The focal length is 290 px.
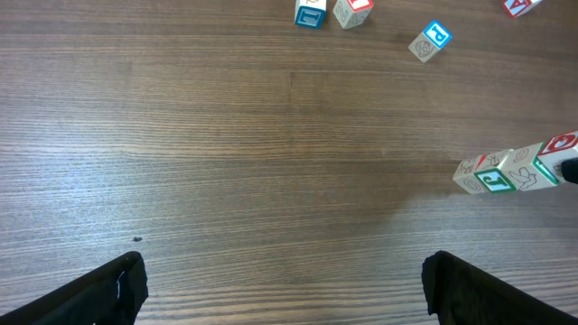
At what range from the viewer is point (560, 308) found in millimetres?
322

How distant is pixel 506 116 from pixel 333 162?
0.247m

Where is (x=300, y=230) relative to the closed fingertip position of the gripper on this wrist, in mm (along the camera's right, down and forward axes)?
(11, 32, 192)

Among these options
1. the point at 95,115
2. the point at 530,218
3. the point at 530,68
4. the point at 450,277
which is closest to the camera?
the point at 450,277

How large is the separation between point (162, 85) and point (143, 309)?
20.9cm

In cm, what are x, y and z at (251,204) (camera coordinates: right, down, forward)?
(-3.7, 4.0, 28.4)

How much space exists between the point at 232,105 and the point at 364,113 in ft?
0.481

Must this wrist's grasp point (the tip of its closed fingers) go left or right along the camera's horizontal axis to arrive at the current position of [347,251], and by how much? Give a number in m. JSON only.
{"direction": "right", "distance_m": 0.058}

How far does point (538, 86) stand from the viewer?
15.59 inches

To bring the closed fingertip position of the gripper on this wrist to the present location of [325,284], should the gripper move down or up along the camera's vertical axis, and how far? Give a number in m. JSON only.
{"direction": "down", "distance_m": 0.082}

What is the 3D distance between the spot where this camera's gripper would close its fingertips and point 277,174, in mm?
202

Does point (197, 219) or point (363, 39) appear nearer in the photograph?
point (197, 219)

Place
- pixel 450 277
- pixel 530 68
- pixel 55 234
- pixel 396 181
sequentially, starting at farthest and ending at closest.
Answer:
pixel 530 68
pixel 396 181
pixel 55 234
pixel 450 277

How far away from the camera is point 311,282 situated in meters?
0.277

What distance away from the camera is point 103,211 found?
0.258 metres

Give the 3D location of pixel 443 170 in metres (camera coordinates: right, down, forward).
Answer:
(0.177, 0.008, 0.335)

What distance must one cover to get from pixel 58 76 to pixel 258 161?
8.21 inches

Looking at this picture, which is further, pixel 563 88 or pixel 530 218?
pixel 563 88

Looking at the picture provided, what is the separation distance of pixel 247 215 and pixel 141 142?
0.123 metres

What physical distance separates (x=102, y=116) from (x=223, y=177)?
0.128 metres

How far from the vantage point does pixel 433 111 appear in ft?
1.153

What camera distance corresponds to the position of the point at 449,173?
335 millimetres

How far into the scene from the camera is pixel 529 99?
1.270 feet

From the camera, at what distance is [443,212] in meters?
0.322

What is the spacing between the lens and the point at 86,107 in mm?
276

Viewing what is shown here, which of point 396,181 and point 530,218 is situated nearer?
point 396,181

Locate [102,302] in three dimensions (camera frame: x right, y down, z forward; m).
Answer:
(-0.048, 0.036, 0.075)
